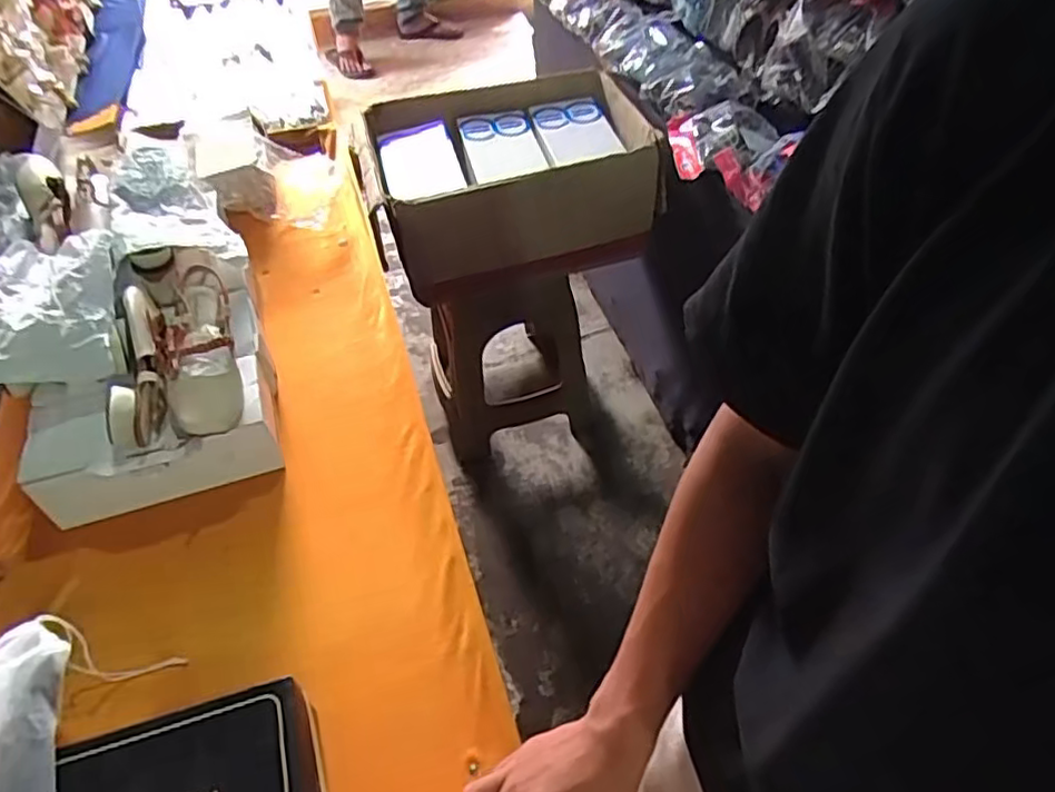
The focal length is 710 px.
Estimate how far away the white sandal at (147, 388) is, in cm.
85.9
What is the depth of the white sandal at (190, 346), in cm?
88.1
